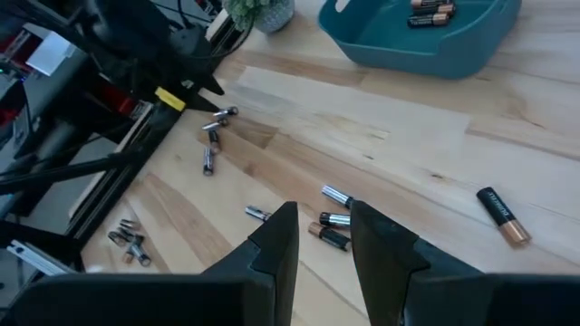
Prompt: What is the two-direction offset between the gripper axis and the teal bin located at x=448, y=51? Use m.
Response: Right: 0.135 m, then up: 0.059 m.

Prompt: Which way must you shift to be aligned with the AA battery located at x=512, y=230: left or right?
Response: Right.

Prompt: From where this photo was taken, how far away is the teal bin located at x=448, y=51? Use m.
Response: 0.276 m.

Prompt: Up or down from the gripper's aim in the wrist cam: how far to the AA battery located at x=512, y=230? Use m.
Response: Down: 0.073 m.

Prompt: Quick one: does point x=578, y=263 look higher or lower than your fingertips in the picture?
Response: Lower.

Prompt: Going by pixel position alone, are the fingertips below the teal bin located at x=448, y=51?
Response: Yes.

